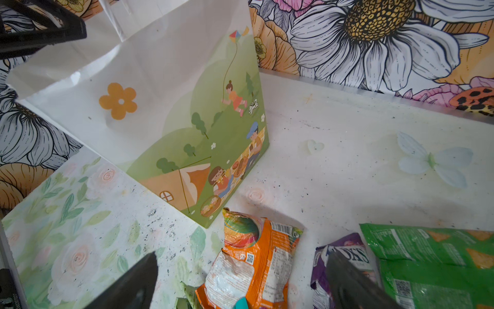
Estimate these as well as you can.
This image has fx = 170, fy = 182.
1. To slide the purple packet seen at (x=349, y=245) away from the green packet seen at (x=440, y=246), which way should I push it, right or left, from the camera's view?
Left
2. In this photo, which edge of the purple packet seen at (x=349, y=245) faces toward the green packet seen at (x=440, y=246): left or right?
Right
